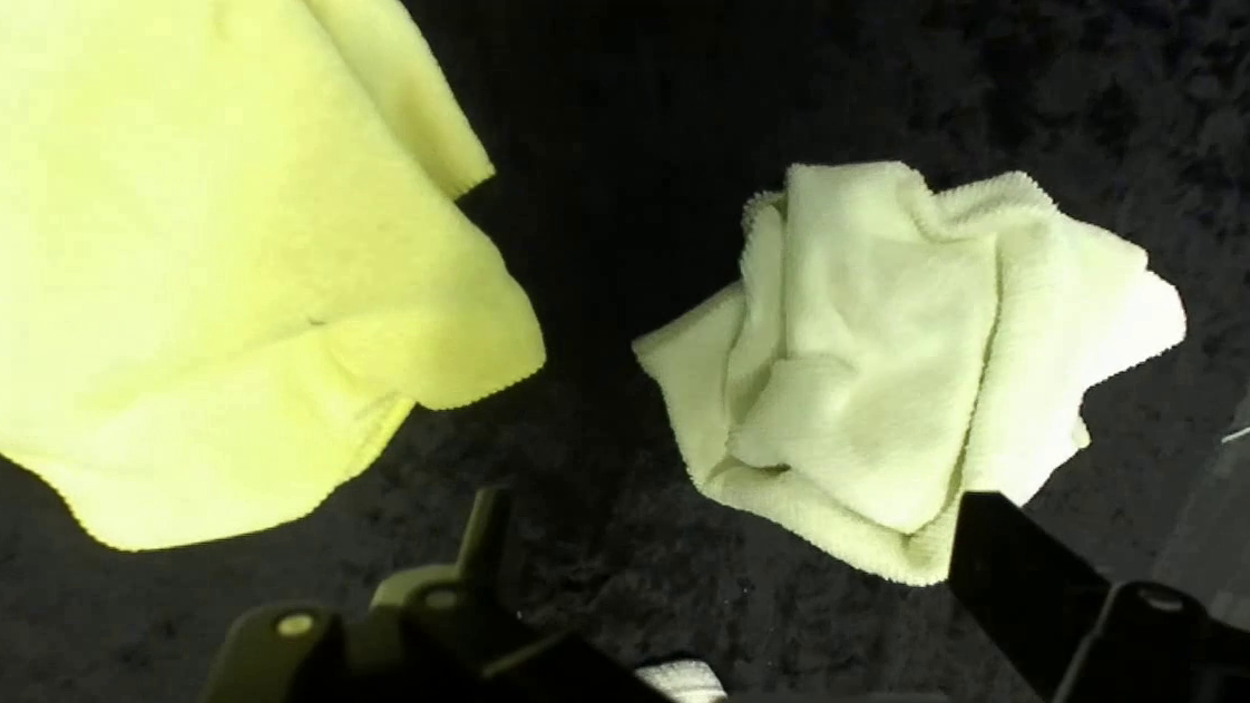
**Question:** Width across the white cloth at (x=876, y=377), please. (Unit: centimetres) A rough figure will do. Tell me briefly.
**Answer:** The width of the white cloth at (x=876, y=377) is 13 cm.

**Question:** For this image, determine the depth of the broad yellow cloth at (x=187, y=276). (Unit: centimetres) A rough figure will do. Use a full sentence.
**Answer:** The range from the camera to the broad yellow cloth at (x=187, y=276) is 22 cm.

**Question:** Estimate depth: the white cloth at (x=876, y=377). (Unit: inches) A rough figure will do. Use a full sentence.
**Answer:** The distance between the lens and the white cloth at (x=876, y=377) is 10 in.

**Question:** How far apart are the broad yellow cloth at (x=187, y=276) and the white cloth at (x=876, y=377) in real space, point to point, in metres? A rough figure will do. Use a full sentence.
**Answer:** Taking depth into account, the broad yellow cloth at (x=187, y=276) and the white cloth at (x=876, y=377) are 0.20 m apart.

